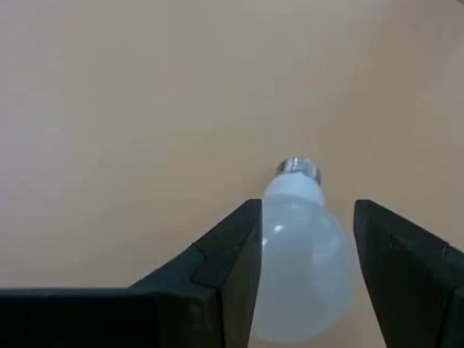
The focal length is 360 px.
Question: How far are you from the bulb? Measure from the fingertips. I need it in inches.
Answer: The fingertips are 2 inches from the bulb.

